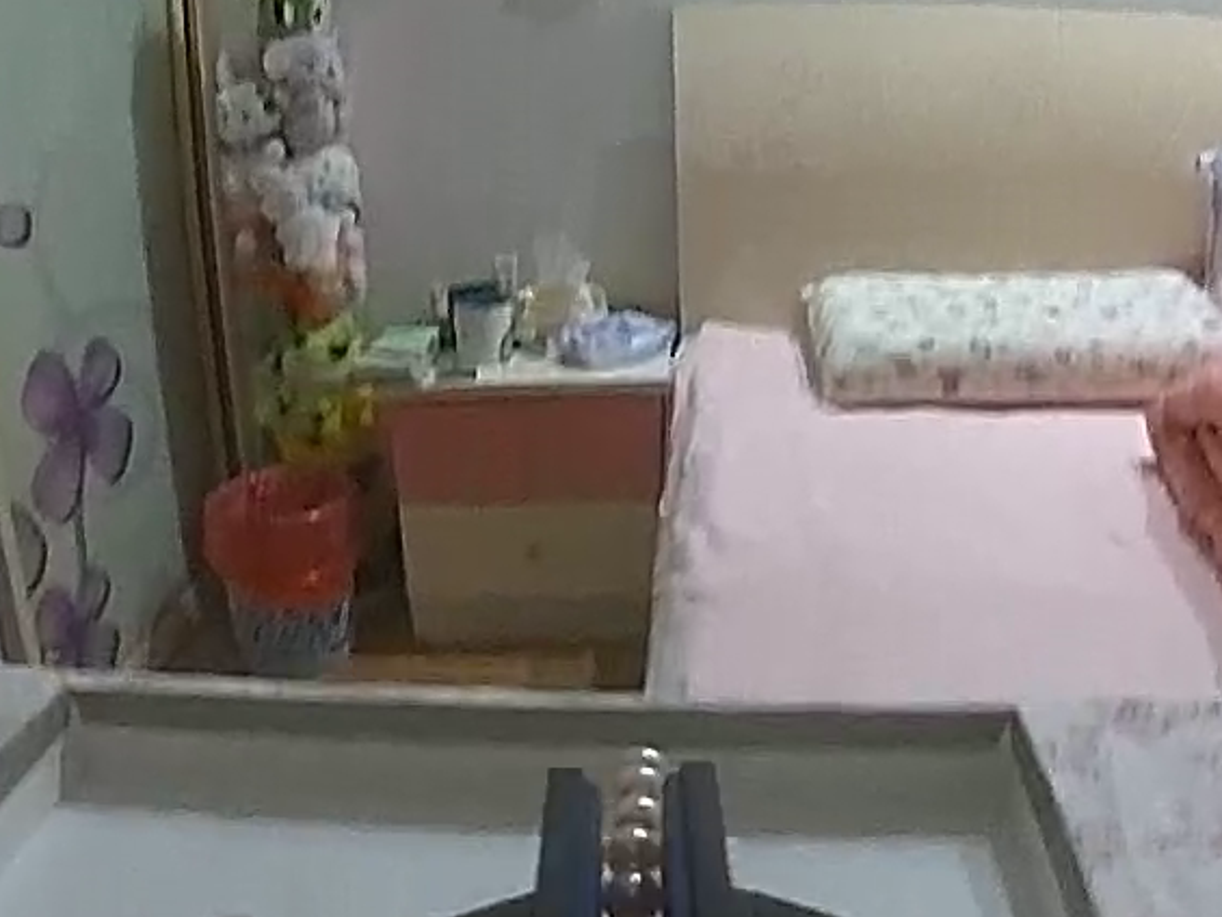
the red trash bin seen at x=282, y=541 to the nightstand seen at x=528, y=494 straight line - 40 cm
